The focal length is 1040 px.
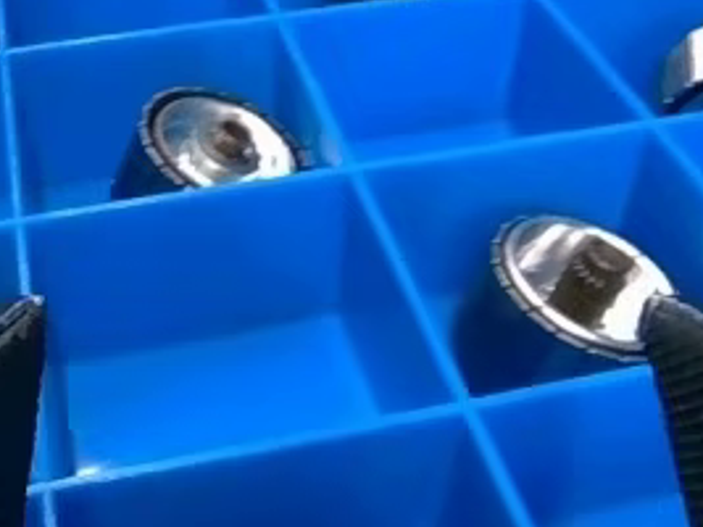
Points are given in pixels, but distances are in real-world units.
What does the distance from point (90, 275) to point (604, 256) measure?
0.274 ft

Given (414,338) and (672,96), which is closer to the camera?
(414,338)

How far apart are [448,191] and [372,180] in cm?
1.5

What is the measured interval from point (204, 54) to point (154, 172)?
0.030m

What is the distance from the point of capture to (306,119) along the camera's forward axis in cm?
19.0

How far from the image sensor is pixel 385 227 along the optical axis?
0.545 feet

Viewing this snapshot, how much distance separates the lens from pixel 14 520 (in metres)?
0.086

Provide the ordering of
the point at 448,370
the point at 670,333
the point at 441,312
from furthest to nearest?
the point at 441,312 → the point at 448,370 → the point at 670,333

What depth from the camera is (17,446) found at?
0.088 meters

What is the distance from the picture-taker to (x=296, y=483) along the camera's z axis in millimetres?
137

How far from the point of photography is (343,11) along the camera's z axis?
0.659 ft

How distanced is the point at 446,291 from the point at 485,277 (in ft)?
0.062

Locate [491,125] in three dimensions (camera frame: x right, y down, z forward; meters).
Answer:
(0.030, -0.030, 0.232)

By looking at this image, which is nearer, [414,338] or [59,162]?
[414,338]

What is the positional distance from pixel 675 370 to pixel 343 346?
92 millimetres

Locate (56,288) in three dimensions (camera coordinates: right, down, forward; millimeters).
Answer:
(-48, 4, 165)

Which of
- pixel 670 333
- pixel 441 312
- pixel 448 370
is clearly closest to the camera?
pixel 670 333

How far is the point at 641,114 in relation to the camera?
192 millimetres

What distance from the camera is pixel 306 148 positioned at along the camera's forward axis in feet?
0.630

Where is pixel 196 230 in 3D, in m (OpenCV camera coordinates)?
(-0.025, -0.005, 0.166)

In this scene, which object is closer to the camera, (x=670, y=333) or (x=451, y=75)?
(x=670, y=333)

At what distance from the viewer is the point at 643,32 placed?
0.227 m

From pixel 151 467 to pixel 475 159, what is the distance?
79 millimetres
